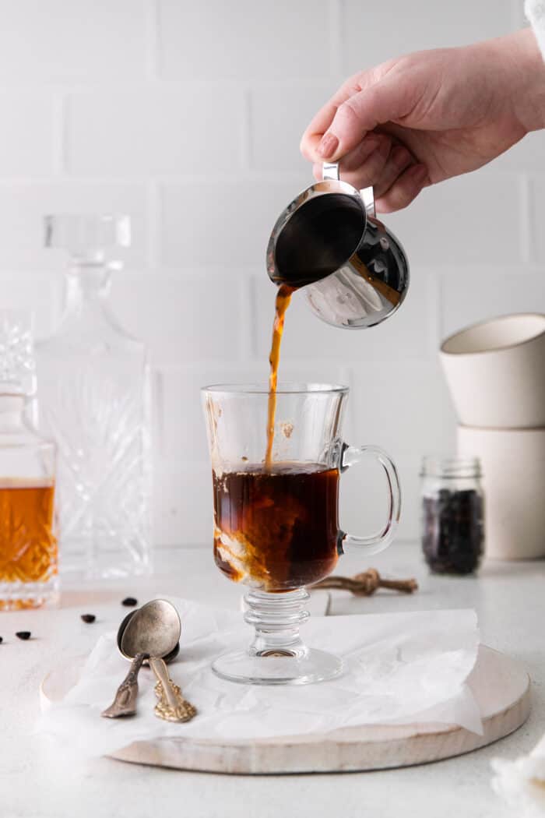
Query: What's the distance from my viewpoint to the vintage silver spoon seen at <155, 650>?
Result: Maybe 80.1 cm.
Query: How far is the crystal decanter seen at <97, 409> from where the picture was taken?
Result: Roughly 109.8 cm from the viewpoint.
Query: From the camera's point of view, is the point at <75, 178> or the stainless steel pitcher farther away?
Result: The point at <75, 178> is more distant.
Query: Can you tell how far the glass irish coffee mug is from the camera?
Result: Close to 78.1 cm.
Query: How far away does the point at <90, 37> sit from the point where this was shot?
Result: It's roughly 114.4 cm from the lens.
